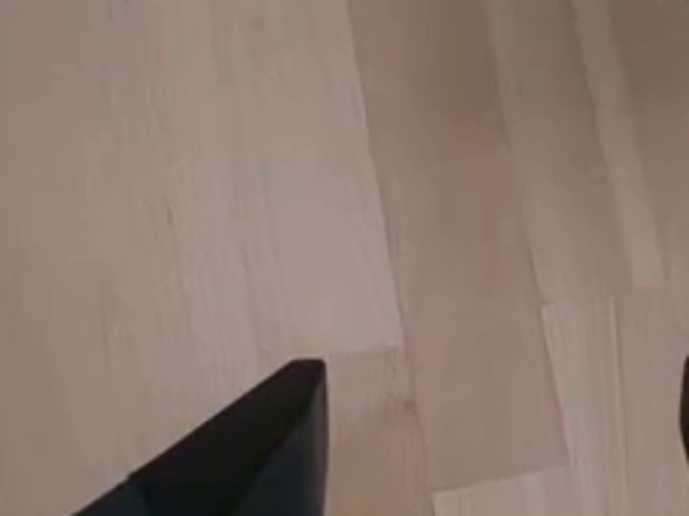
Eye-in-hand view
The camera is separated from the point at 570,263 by 31 cm.
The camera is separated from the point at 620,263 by 31 cm.
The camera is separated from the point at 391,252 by 30 cm.
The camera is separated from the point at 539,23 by 32 cm.
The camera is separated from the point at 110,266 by 30 cm.
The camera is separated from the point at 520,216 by 31 cm.
